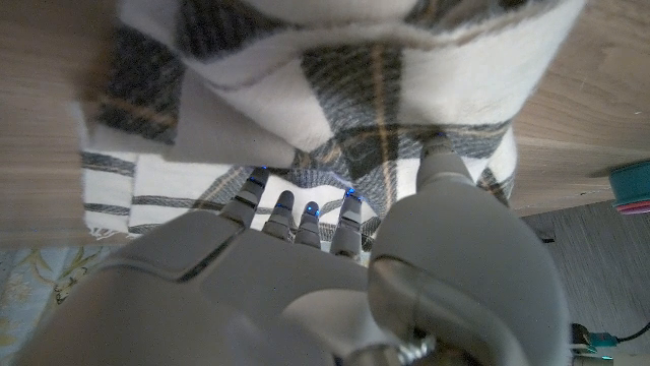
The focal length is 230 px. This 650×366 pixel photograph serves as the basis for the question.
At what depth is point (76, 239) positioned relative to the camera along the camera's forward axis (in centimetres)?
47.9

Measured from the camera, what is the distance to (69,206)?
0.880ft

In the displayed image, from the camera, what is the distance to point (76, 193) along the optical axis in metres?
0.229

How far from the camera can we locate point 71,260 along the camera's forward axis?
0.572 metres

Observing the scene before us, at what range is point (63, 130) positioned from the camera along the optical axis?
5.36 inches
